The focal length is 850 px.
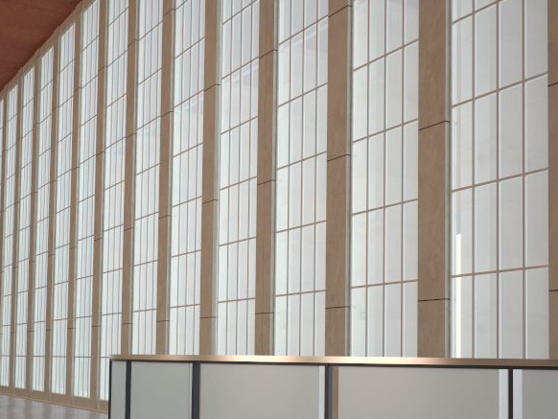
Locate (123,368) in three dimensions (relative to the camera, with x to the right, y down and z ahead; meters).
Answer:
(-2.69, 2.74, 14.36)

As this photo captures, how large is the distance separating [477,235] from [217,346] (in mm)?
10707

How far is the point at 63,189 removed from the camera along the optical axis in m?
39.0

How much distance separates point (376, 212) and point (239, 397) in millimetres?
8493

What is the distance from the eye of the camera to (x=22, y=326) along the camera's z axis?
1710 inches

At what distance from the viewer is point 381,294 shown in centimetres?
1843

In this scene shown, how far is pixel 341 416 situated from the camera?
1024 centimetres

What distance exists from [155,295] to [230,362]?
58.7 feet

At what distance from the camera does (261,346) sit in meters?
22.2

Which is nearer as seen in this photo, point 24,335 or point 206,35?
point 206,35

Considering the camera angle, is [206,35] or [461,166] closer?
[461,166]

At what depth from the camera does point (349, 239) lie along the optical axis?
1956cm

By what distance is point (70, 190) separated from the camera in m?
38.1

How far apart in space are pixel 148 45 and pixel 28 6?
410 inches

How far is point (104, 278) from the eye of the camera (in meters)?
33.4

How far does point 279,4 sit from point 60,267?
19.7m

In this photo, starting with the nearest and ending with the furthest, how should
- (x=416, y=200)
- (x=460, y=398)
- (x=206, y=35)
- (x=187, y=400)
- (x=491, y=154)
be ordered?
(x=460, y=398)
(x=187, y=400)
(x=491, y=154)
(x=416, y=200)
(x=206, y=35)

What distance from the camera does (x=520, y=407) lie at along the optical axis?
1475 cm

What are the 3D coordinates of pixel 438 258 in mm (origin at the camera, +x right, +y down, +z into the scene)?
(3133, 972, 16792)

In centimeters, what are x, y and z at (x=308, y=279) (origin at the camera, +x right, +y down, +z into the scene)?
(72, 173, 2093)

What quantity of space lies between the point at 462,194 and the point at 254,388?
729cm

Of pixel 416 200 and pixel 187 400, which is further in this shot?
pixel 416 200

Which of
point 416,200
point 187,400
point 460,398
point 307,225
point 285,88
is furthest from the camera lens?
point 285,88
